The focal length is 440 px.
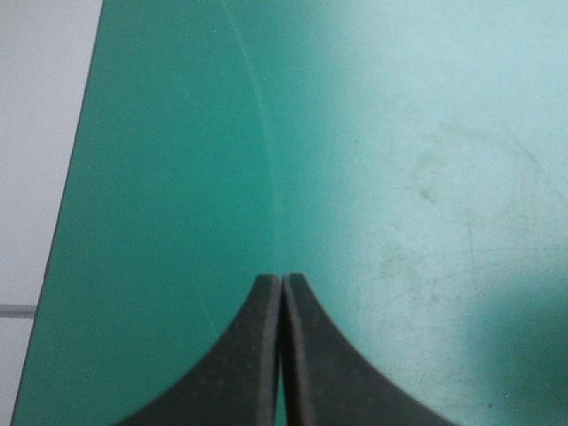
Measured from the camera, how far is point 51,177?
413mm

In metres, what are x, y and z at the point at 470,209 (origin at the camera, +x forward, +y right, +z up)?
(0.349, 0.150, -0.014)

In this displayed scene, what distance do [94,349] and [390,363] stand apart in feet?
0.76

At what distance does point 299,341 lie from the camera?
83 mm

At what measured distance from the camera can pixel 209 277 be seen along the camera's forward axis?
1.188 ft

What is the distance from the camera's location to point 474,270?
0.33 m

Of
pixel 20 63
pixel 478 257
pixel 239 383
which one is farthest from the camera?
pixel 20 63

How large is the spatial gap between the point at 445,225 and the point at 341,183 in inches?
3.51

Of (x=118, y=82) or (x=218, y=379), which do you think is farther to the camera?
(x=118, y=82)

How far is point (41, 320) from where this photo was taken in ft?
1.22

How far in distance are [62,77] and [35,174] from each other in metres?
0.11

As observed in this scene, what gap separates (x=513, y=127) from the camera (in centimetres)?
36.5

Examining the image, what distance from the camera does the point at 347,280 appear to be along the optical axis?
344 millimetres

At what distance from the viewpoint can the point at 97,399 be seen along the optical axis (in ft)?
1.13

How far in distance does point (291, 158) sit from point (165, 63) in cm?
16.8

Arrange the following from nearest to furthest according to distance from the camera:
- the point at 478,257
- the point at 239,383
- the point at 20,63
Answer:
the point at 239,383 → the point at 478,257 → the point at 20,63

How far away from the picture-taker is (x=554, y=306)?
319mm

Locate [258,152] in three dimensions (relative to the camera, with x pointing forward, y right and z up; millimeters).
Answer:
(393, -19, 35)

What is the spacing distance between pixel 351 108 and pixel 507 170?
0.447 feet

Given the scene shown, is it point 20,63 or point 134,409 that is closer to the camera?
point 134,409

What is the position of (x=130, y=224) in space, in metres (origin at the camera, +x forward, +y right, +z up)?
(0.389, -0.132, -0.029)

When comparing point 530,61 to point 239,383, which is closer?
point 239,383

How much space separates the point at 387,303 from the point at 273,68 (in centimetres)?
23.6
